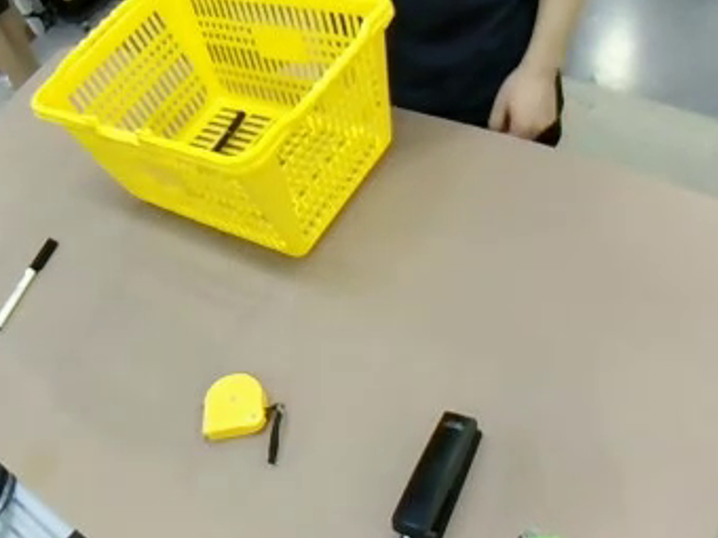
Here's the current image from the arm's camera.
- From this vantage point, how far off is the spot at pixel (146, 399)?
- Approximately 74.8cm.
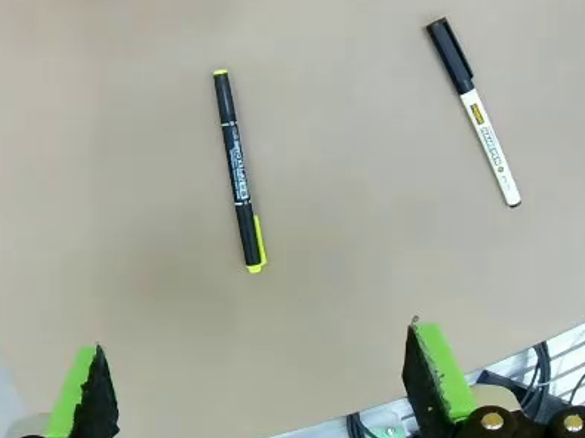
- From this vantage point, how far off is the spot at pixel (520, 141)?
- Approximately 35.4cm.
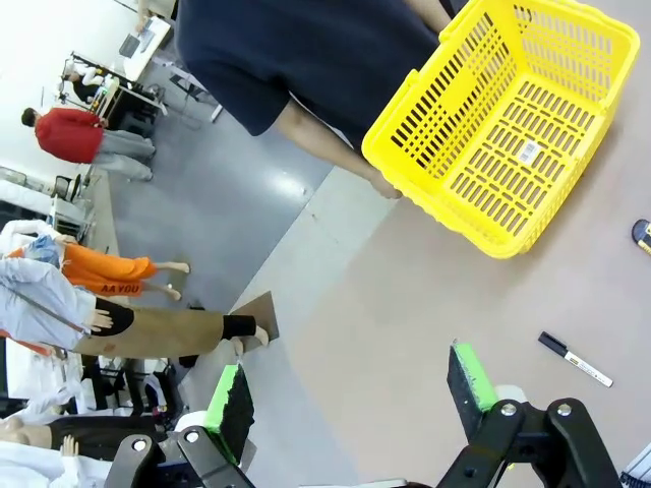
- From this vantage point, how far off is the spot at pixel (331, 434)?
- Approximately 161.9cm.
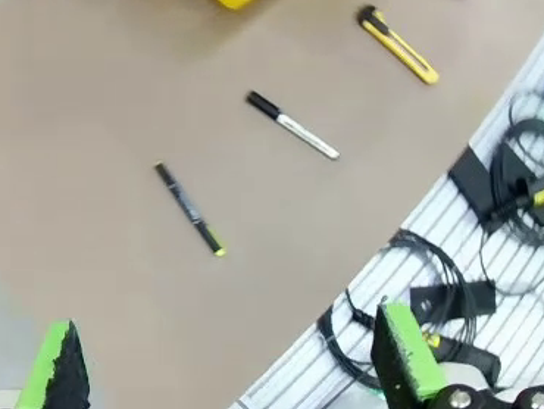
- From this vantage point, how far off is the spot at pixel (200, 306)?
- Approximately 60.2cm.
